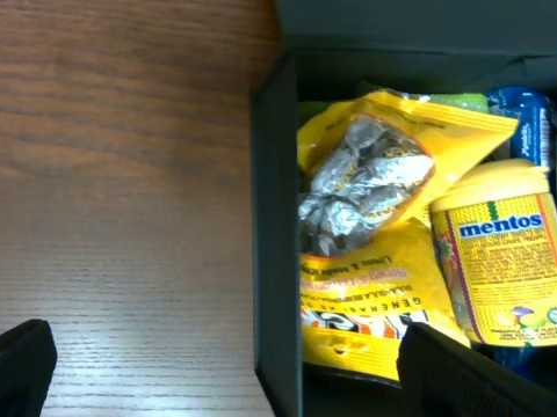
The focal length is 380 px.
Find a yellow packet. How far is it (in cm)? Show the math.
Location: (374, 290)
Endpoints: (353, 251), (396, 380)
Span in the image = √((396 − 353)² + (380 − 251)²) = 136 px
True span ≈ 6.7 cm
Distance from the camera = focal length × true span ÷ span in the image = 380 × 6.7 ÷ 136 = 18.7 cm
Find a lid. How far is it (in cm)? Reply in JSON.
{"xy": [507, 178], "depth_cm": 18.8}
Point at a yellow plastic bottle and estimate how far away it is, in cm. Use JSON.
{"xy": [507, 270], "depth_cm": 18.4}
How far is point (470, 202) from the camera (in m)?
0.194
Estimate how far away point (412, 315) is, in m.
0.174
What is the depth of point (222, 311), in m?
0.246
